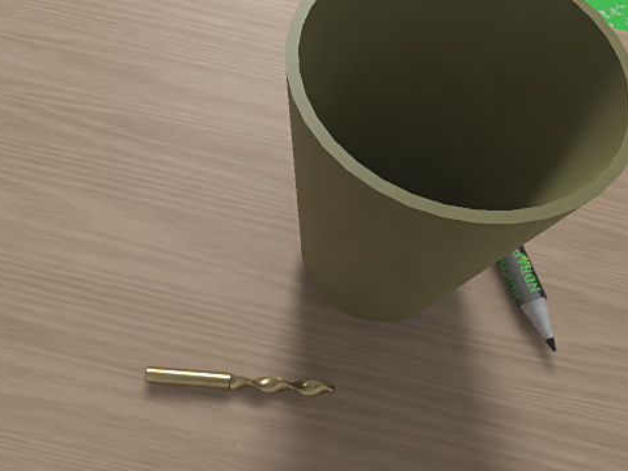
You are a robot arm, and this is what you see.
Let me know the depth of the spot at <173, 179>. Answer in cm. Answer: About 23.2 cm
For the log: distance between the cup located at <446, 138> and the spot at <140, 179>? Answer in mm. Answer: About 118 mm
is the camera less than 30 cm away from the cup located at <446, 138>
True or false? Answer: True
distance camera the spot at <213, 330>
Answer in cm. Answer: About 20.6 cm
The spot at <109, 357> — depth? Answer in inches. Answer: About 7.8 in
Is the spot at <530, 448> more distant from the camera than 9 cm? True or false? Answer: True
